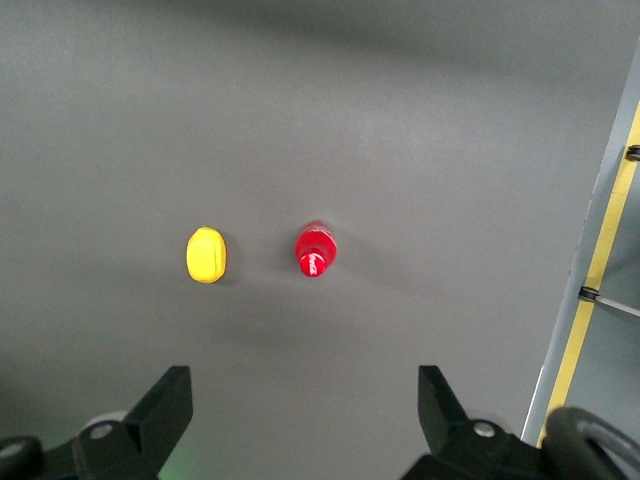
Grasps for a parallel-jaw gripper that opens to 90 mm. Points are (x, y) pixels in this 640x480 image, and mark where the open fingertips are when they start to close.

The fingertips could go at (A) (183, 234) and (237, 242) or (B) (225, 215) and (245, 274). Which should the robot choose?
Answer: A

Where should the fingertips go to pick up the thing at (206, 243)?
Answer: [[200, 223], [221, 281]]

